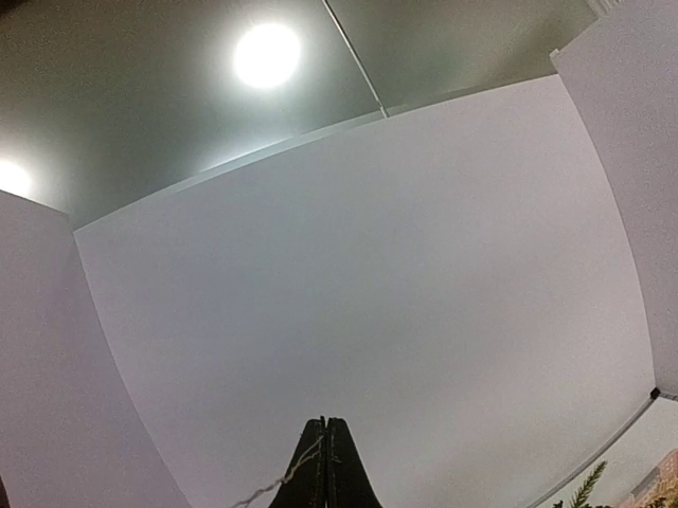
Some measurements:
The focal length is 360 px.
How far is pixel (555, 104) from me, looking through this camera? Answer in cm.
70.3

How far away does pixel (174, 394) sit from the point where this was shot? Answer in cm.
54.9

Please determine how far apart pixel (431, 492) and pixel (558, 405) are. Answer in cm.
33.8

